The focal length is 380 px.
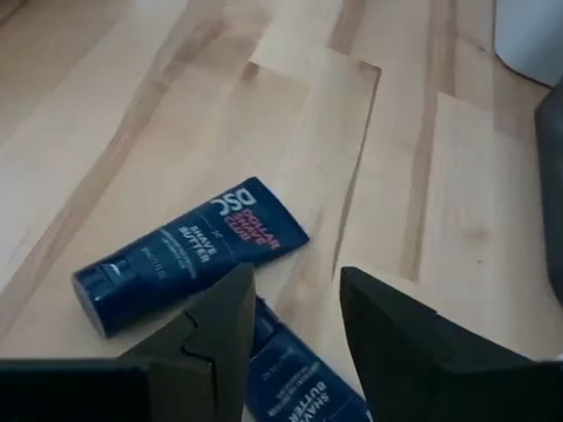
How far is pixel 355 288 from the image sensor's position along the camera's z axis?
9.1cm

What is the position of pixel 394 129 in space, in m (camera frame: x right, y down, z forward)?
(0.072, -0.052, 0.248)

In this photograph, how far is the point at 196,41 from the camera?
0.246 meters

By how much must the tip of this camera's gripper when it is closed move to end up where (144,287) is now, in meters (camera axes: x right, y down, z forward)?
(-0.055, 0.008, 0.027)

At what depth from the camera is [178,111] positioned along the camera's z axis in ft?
0.701

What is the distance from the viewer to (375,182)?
0.729 ft

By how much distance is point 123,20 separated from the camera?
0.785ft

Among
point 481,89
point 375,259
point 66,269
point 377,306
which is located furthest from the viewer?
point 481,89

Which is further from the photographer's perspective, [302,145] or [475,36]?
[475,36]

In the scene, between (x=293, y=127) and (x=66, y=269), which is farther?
(x=293, y=127)

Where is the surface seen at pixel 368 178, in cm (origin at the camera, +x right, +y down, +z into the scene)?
(5.0, -1.9, 22.2)

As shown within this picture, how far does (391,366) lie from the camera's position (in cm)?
7.5

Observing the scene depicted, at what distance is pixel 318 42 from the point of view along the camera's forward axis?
0.274m

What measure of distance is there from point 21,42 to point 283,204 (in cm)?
17.8

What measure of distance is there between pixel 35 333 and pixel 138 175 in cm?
8.4

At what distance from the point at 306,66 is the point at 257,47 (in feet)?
0.117

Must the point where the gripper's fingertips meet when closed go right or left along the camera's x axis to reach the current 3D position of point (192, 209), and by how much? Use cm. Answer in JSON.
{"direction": "left", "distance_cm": 4.6}

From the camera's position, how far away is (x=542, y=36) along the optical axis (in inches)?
11.13

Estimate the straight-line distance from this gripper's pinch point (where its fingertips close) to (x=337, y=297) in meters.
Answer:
0.078

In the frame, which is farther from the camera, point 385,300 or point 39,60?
point 39,60

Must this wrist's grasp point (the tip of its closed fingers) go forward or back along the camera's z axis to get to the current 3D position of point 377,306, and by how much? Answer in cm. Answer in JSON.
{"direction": "back", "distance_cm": 3.0}

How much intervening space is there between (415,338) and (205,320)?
0.124 ft

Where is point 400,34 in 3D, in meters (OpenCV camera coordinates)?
(0.094, -0.139, 0.304)

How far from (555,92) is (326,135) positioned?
0.570ft

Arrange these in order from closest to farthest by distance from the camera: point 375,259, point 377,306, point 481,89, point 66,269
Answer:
point 377,306 < point 66,269 < point 375,259 < point 481,89

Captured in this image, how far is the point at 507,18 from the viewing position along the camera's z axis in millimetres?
321

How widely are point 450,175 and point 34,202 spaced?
0.755 feet
